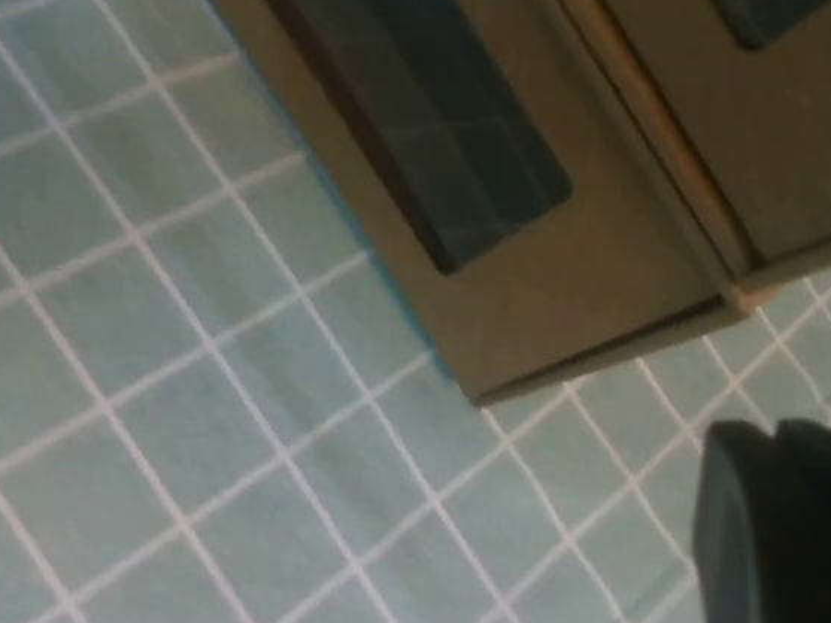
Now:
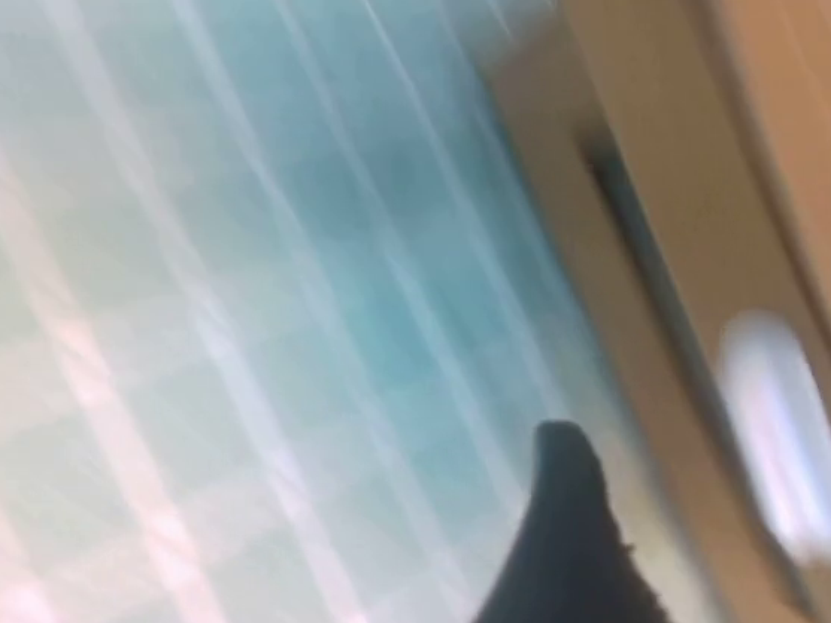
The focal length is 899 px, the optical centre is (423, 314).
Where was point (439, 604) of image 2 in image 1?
[27, 313]
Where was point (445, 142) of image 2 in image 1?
out of view
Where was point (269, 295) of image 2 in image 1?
out of view
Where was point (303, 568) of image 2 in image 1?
out of view
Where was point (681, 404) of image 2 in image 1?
[311, 80]
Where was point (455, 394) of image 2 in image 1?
[45, 110]
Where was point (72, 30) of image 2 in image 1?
out of view
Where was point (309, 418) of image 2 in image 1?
out of view
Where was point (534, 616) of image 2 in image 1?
on the gripper
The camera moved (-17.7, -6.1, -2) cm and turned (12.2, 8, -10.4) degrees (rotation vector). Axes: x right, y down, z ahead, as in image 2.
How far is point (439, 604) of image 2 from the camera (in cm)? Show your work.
Match in image 1: (27, 313)
Lens distortion: small
Corrected for the turn = (27, 313) rotated by (-12.2, -8, 10.4) degrees = (-151, 423)
Disparity in x = -151 - 439 = -590 px
Pixels from centre = -151 - 423 = -574 px
Depth = (focal length · move right - pixels from centre · move ahead) / disparity = (899 · (-17.7) - (-574) · (-2)) / (-590) = (-15912.3 - 1148) / (-590) = -17060.3 / (-590) = 28.9 cm
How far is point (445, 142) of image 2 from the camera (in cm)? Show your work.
Match in image 1: out of view, so can't triangulate
Estimated depth ≈ 36.4 cm
